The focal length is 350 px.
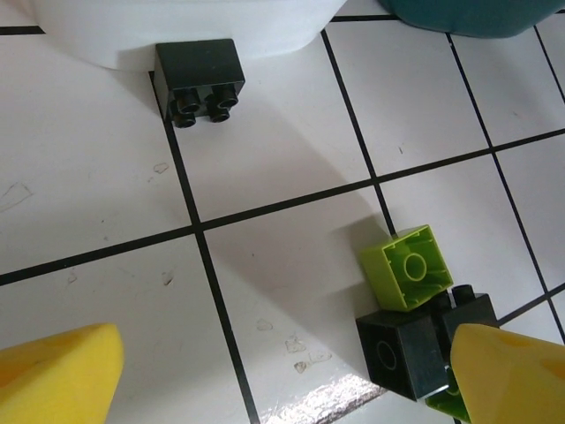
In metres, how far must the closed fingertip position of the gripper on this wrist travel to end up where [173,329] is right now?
0.068

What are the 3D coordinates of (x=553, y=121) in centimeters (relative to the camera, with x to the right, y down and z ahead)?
(20.5, -7.0, 26.0)

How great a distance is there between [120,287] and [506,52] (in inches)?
11.82

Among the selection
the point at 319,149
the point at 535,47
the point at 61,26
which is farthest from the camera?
the point at 535,47

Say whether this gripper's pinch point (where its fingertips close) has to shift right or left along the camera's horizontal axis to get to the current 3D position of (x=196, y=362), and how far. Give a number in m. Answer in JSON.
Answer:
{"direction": "left", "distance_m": 0.036}

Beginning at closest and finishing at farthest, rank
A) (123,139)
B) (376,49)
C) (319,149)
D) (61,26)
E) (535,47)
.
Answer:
(61,26)
(123,139)
(319,149)
(376,49)
(535,47)

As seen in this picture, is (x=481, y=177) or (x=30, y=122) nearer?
(x=30, y=122)

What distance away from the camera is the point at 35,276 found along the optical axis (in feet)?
0.428

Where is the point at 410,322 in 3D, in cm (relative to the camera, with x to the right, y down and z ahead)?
(5.5, 4.6, 14.7)

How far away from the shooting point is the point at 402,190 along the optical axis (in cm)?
19.8

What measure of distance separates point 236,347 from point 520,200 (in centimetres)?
20.7

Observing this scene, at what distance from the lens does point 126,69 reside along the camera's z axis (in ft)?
0.502

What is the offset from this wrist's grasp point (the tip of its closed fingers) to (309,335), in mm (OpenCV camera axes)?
(12, 22, 69)

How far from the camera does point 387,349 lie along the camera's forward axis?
0.153 metres

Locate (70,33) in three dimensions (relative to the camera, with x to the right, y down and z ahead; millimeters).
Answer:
(-79, -68, 130)

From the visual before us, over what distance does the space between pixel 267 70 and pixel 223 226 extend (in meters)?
0.087

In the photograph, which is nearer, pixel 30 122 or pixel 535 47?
pixel 30 122

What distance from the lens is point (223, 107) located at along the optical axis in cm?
15.0

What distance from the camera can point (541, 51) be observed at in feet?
0.896

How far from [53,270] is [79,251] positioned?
11 mm

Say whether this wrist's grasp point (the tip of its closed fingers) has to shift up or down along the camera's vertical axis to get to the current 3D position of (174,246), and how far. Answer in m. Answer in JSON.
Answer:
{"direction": "up", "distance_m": 0.020}

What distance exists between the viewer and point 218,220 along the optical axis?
0.520ft

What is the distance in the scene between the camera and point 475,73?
24.0 cm

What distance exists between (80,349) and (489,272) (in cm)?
21.5

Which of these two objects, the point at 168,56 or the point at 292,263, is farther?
the point at 292,263

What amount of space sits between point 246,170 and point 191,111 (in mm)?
38

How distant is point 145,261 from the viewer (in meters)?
0.145
